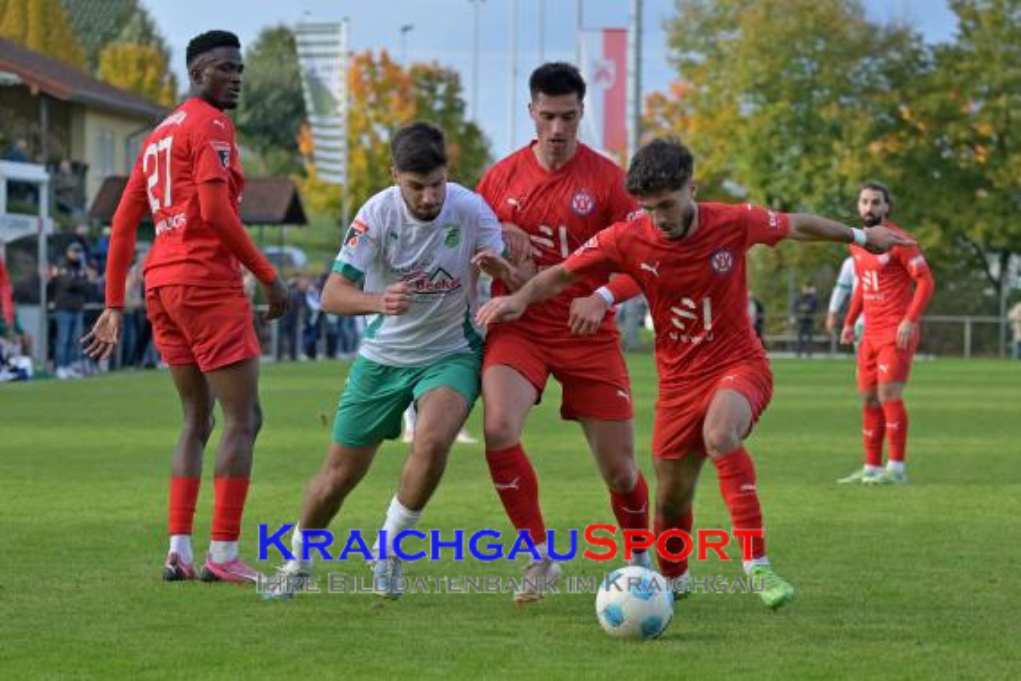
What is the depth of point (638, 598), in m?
8.320
